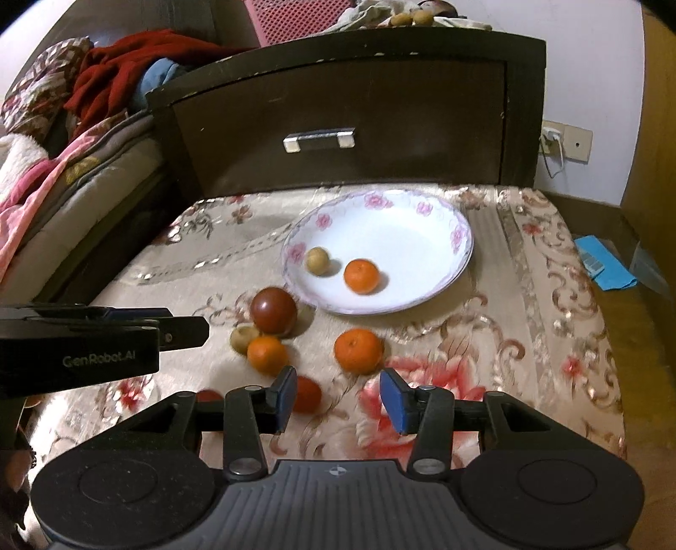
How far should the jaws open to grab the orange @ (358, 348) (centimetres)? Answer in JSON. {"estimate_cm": 3.5}
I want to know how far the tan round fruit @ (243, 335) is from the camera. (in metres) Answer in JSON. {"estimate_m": 0.250}
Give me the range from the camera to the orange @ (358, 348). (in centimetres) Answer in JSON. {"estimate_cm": 21.5}
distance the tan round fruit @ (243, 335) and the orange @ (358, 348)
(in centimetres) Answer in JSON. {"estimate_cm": 9.9}
